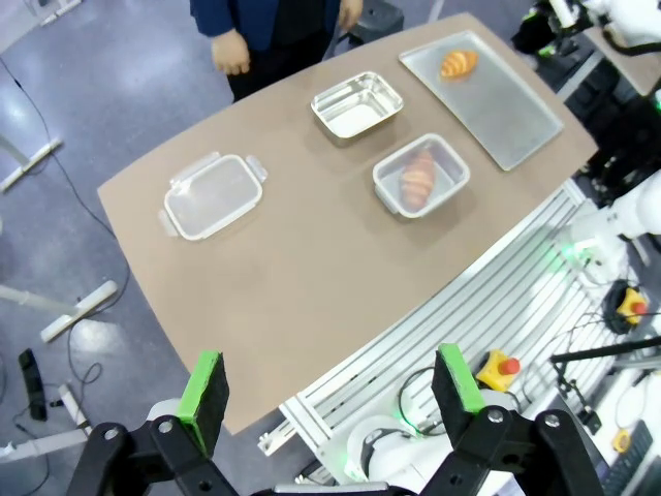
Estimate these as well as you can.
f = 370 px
depth offset the surface at 489,343 relative to the tabletop @ 309,269 ... 13 cm
Distance (the surface at 67,33, the tabletop @ 309,269) ... 282 cm
lens-to-surface at 53,17 distance ... 197 cm
